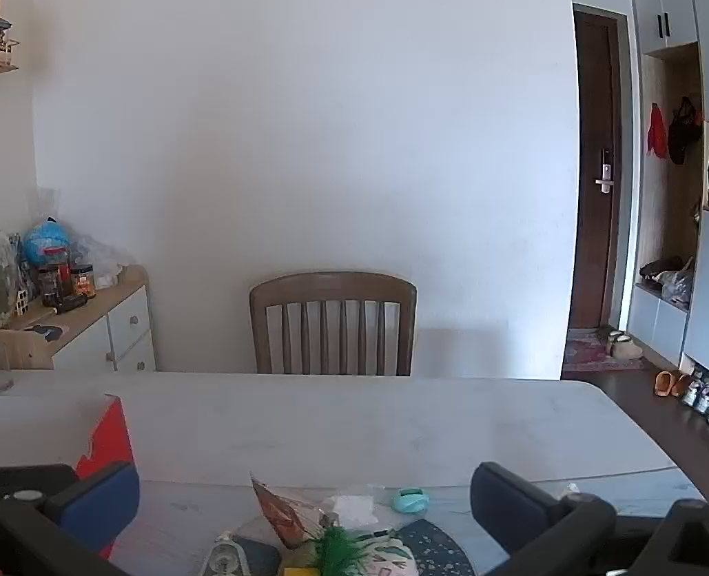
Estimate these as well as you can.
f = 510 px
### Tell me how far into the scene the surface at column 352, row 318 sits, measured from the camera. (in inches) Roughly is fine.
Maybe 57 inches.

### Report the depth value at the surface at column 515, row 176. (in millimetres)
About 1436 millimetres from the camera.

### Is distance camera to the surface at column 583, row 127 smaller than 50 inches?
Nope.

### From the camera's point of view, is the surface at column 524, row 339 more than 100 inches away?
Nope.

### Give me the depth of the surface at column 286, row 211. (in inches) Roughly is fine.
56 inches.

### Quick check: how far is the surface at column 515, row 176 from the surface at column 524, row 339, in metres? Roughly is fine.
0.51 metres

